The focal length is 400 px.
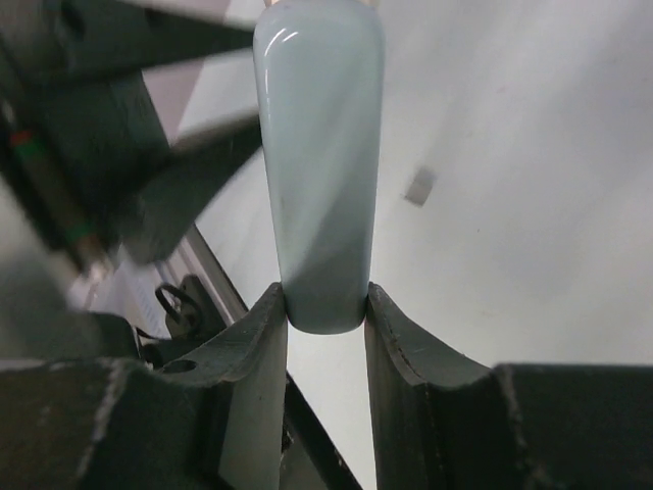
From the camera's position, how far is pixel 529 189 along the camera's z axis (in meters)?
0.201

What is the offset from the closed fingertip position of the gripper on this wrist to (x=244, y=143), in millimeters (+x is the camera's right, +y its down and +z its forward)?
(-32, -57, 2)

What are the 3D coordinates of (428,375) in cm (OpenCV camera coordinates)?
(1.7, 2.2, 6.8)

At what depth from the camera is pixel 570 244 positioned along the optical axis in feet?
0.610

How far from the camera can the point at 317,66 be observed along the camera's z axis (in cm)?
8.4

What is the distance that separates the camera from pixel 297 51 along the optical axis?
0.082 m

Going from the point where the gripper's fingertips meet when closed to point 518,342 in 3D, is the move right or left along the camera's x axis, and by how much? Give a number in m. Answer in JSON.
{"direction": "right", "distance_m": 0.095}

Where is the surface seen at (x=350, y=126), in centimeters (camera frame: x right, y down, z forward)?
(0.4, -2.8, 9.3)

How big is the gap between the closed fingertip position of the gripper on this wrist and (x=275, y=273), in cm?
18.2

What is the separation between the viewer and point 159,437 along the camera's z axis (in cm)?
4.7

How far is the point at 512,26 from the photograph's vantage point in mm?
212

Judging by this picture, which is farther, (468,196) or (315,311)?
(468,196)

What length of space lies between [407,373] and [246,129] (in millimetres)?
116

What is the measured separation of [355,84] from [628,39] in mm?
167

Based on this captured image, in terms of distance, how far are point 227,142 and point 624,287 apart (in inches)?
6.93

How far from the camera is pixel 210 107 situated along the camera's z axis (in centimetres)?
42.1

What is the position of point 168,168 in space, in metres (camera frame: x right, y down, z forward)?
(-0.052, -0.025, 0.128)

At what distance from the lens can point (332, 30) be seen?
0.081 meters

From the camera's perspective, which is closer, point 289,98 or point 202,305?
point 289,98

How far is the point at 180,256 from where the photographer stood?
442 millimetres

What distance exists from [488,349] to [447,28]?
0.620ft

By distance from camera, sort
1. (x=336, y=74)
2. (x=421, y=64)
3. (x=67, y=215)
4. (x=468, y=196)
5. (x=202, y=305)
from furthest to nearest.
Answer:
1. (x=202, y=305)
2. (x=421, y=64)
3. (x=468, y=196)
4. (x=67, y=215)
5. (x=336, y=74)

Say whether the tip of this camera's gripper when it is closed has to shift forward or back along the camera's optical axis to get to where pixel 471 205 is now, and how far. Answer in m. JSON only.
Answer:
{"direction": "forward", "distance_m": 0.071}

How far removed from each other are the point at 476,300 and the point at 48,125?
0.649 ft

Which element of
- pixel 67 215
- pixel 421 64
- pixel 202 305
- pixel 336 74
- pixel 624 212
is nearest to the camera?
pixel 336 74

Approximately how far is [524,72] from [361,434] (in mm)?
234

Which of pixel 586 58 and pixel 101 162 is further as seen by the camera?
pixel 586 58
